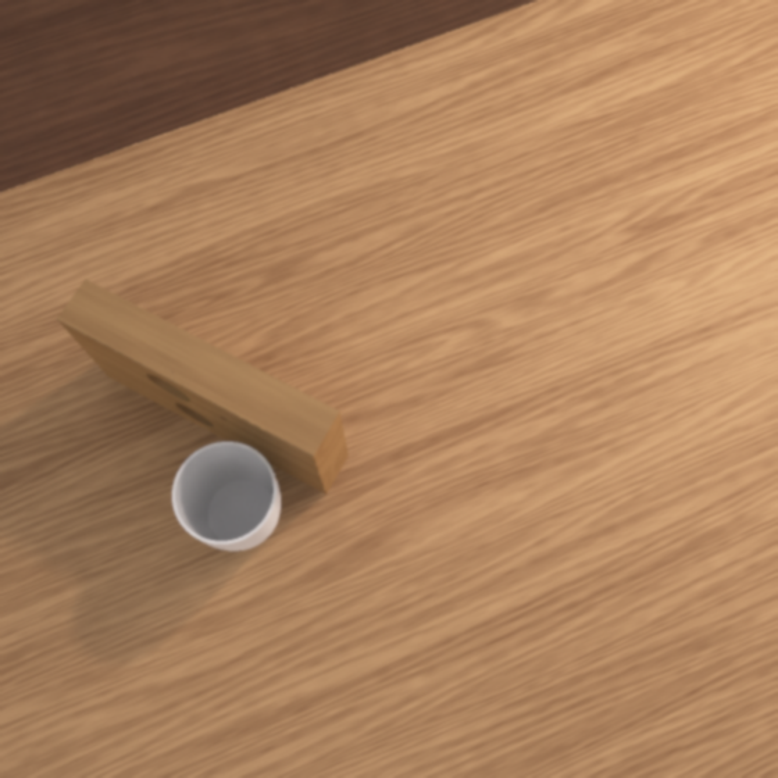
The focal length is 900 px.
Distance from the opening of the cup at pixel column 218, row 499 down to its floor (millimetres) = 52
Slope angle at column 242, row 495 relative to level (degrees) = 0
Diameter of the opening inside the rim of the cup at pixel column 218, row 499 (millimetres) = 47
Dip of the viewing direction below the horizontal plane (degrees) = 71
